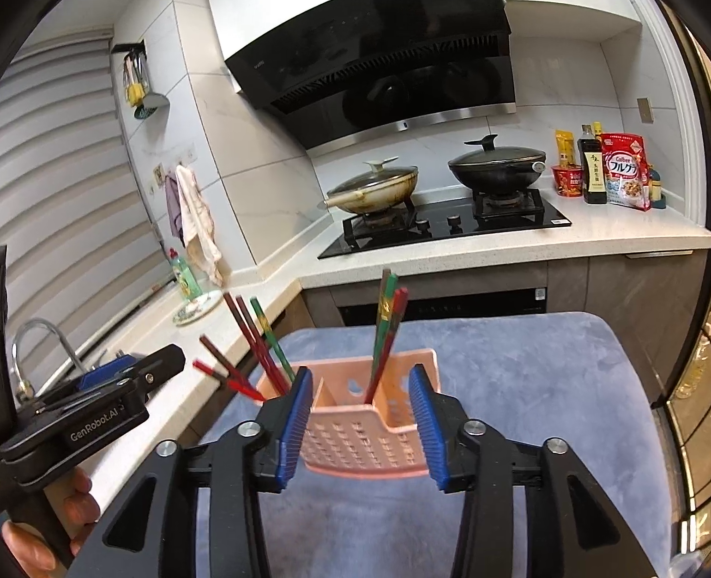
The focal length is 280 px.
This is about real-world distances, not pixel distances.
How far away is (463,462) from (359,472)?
0.285 metres

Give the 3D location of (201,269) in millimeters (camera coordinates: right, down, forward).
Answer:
(-540, -73, 903)

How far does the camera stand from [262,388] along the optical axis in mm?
286

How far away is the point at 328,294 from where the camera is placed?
82.7cm

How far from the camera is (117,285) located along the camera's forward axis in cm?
78.4

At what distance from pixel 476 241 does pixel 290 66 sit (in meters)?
0.796

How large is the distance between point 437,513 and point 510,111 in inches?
46.94

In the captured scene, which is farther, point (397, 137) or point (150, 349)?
point (397, 137)

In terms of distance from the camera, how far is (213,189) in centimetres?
77.0

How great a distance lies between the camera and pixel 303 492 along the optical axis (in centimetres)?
29.1

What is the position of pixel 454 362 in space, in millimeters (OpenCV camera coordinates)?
(158, 114, 424)

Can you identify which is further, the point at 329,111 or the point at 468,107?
the point at 329,111

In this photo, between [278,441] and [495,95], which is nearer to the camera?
[278,441]

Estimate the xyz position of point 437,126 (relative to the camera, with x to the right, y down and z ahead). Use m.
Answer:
(0.325, -0.657, 0.984)

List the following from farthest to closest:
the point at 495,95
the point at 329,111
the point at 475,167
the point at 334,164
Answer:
the point at 334,164, the point at 329,111, the point at 495,95, the point at 475,167

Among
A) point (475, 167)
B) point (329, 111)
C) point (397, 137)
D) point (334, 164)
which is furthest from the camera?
point (334, 164)

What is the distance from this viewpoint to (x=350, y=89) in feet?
2.816

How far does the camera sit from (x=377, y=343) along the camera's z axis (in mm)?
247

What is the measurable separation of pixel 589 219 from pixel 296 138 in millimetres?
1154

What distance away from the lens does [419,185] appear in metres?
1.141

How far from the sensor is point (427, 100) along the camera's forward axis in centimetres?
86.2

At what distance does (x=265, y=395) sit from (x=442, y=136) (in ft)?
3.655

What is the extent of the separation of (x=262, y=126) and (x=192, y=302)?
0.702 meters
